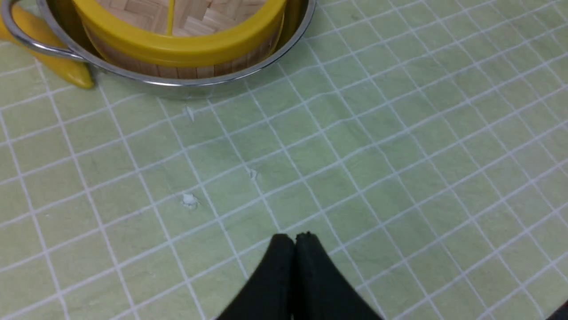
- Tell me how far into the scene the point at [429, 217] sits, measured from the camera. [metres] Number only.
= 0.422
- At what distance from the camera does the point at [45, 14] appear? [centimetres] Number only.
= 36.4
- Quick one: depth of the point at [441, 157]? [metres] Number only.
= 0.457
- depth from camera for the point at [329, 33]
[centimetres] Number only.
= 50.9
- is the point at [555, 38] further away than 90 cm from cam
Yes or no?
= no
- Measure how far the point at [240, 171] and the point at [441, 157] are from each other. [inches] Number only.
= 9.0
